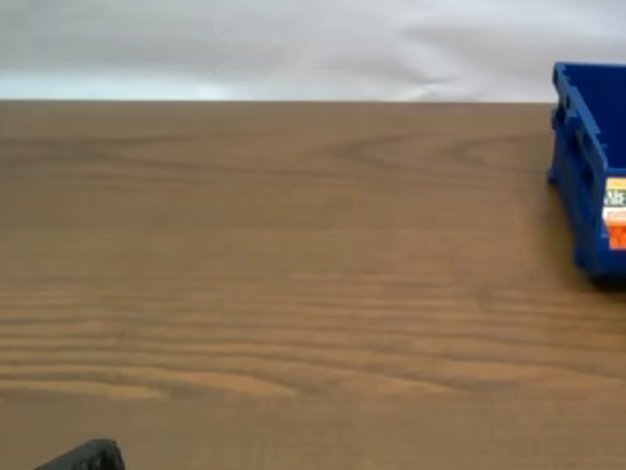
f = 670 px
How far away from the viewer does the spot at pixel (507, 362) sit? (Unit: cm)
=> It's about 32.7 cm away.
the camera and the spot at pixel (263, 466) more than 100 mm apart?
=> yes
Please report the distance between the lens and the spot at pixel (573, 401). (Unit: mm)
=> It's about 300 mm away.
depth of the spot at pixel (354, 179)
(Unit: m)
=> That's 0.493 m.
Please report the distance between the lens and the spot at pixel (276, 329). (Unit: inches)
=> Its depth is about 14.3 in.
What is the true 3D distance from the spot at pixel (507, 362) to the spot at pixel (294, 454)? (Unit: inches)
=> That's roughly 4.5 in.
